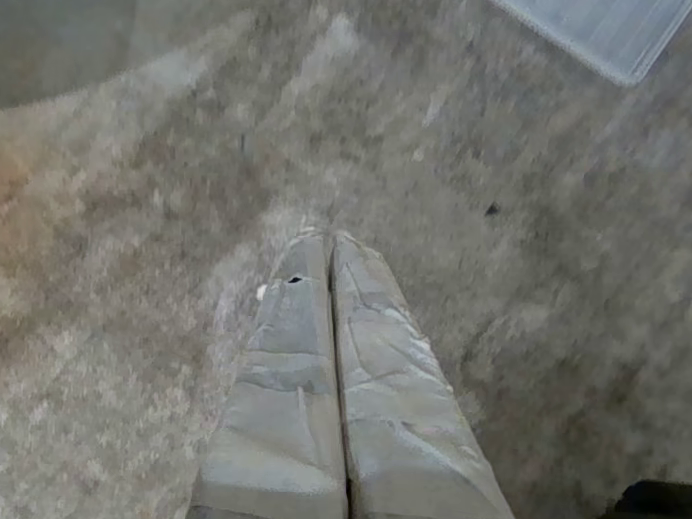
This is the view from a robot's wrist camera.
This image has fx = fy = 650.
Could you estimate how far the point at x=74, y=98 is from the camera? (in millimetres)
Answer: 625
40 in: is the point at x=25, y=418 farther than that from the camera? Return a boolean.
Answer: false
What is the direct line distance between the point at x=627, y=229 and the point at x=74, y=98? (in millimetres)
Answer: 557
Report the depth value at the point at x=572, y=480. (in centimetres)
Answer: 61.8
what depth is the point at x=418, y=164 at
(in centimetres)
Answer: 65.2
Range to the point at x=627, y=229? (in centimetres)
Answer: 66.4
